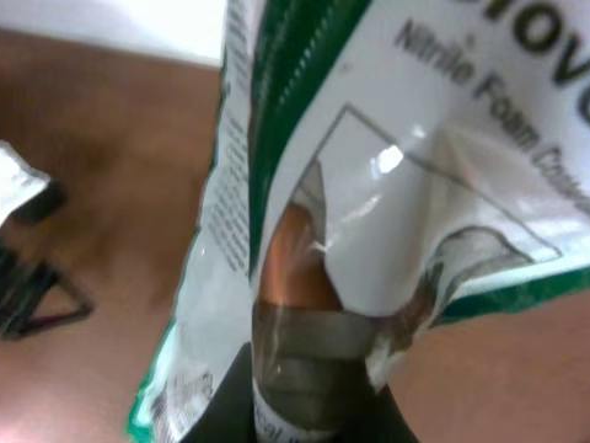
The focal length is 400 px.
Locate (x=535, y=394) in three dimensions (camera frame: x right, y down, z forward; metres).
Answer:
(0.190, 0.137, 0.320)

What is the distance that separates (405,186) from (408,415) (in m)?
0.326

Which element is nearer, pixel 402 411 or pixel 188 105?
pixel 402 411

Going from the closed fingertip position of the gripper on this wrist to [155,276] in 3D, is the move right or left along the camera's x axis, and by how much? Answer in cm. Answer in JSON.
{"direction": "left", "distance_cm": 14.5}

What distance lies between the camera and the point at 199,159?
18.59 inches

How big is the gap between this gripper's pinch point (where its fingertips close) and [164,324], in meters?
0.335

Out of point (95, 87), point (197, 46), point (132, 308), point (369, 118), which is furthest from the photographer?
point (95, 87)

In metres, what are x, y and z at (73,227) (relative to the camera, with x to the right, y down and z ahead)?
(-0.264, 0.007, 0.464)

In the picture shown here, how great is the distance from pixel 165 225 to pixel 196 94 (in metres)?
0.188

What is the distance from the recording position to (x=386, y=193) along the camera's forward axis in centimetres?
5.7

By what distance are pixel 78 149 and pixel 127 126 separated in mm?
72

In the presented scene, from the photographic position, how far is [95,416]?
370 mm

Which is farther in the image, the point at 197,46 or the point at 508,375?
the point at 197,46

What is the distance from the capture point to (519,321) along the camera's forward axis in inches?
13.51

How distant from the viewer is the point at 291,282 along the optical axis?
2.41 inches

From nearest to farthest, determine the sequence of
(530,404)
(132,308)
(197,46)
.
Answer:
1. (530,404)
2. (132,308)
3. (197,46)

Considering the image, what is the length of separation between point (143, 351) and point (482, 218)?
15.47 inches

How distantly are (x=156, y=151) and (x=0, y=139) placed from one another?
0.256 meters

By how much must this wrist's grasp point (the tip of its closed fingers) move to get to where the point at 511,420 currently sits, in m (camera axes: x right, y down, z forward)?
(0.173, 0.121, 0.220)

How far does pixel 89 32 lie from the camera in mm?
576

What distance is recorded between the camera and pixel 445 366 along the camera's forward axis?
339 mm

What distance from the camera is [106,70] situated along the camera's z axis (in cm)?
57.0

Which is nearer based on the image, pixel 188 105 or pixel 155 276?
pixel 155 276

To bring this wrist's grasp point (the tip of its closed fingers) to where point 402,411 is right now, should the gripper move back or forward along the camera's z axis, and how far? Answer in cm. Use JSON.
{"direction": "forward", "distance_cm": 23.6}

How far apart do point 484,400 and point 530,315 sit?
8.2cm

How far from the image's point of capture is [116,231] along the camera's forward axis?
0.451 m

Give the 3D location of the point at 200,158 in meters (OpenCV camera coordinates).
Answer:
(-0.113, -0.076, 0.473)
